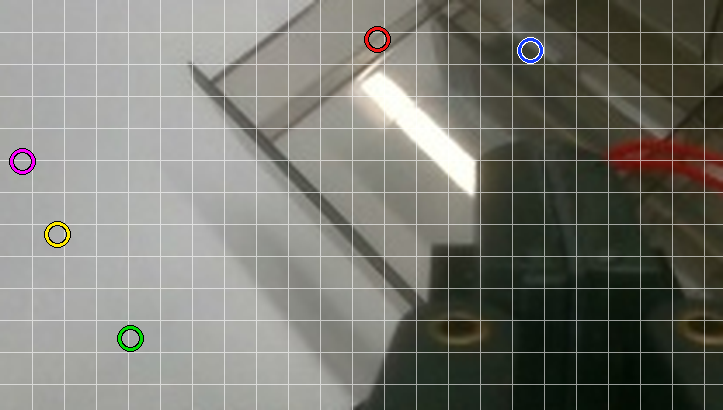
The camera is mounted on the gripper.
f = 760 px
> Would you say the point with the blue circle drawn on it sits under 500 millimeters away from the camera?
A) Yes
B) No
A
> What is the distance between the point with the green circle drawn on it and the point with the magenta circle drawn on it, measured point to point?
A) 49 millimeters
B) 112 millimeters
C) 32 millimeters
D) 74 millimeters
D
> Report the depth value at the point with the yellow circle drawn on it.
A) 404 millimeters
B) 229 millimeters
B
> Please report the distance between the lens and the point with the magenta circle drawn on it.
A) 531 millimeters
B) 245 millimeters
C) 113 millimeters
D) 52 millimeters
B
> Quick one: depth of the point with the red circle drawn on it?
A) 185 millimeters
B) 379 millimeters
A
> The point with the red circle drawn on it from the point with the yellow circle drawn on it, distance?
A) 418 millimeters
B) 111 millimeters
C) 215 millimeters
B
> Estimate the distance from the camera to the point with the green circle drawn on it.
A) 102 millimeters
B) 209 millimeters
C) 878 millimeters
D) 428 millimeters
B
